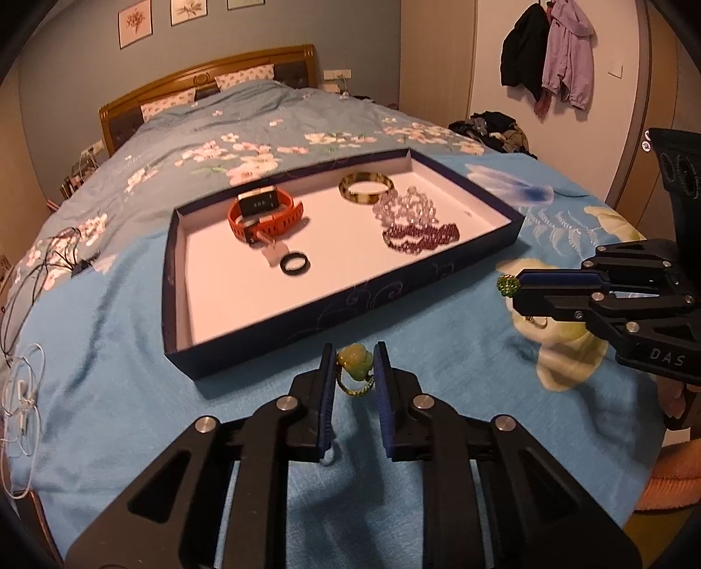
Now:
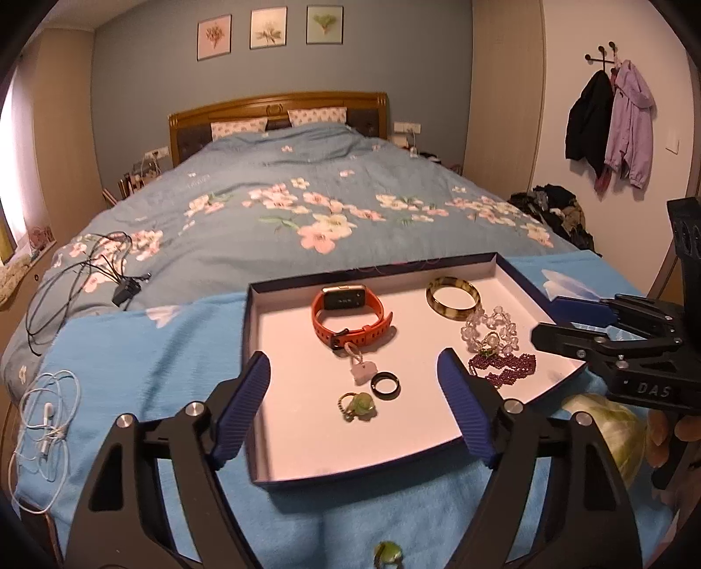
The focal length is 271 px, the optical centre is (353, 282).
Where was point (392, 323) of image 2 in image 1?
[305, 214]
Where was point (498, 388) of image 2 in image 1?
[417, 254]
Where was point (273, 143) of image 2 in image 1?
[203, 111]
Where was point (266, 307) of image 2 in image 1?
[192, 228]
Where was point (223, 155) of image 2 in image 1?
[156, 132]
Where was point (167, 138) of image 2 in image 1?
[100, 132]
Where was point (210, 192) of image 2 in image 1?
[145, 165]
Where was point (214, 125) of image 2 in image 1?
[143, 107]
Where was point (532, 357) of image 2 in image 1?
[454, 226]
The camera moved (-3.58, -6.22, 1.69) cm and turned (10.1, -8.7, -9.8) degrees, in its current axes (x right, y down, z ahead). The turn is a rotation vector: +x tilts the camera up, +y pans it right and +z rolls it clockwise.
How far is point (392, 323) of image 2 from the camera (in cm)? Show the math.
Same point in image 1: (305, 214)
Lens distortion: small
Corrected for the turn = (305, 214) rotated by (-10.1, 8.7, 9.8) degrees = (355, 260)
Parallax in y = 260 - 323 = -63 px
Pixels from centre = 260 - 282 = -22 px
Depth = (focal length · move down - pixels from centre · move ahead) / parallax = (271 · (-6.22) - (-22) · 1.69) / (-63) = (-1685.62 - (-37.18)) / (-63) = -1648.44 / (-63) = 26.2 cm
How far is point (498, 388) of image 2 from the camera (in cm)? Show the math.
Same point in image 1: (417, 254)
Lens distortion: too large to triangulate
Depth by eye ≈ 18.9 cm
